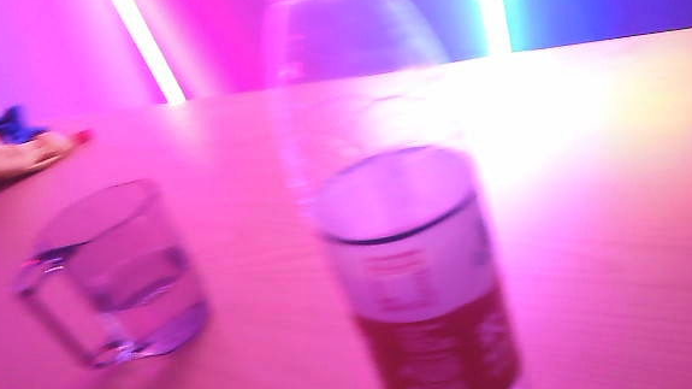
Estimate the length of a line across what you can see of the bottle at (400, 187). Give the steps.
Actual size: about 5.7 cm
Opposite edges: (305, 210), (472, 170)
Size in the image = sqrt((472 - 305)^2 + (210 - 170)^2) = 172 px
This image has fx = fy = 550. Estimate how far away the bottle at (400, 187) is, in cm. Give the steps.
Distance from the camera = focal length * actual size / size in the image = 550 * 5.7 / 172 = 18.2 cm
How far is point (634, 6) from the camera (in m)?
1.542
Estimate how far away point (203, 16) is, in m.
2.205
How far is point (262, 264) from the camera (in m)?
0.437
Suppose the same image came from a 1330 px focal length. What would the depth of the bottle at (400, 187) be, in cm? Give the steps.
Distance from the camera = focal length * actual size / size in the image = 1330 * 5.7 / 172 = 44.1 cm
